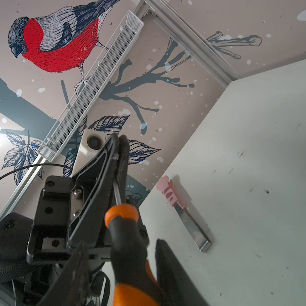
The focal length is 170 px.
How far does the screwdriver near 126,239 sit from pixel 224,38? 23.6 inches
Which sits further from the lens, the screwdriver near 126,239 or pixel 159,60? pixel 159,60
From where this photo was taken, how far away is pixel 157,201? 20.6 inches
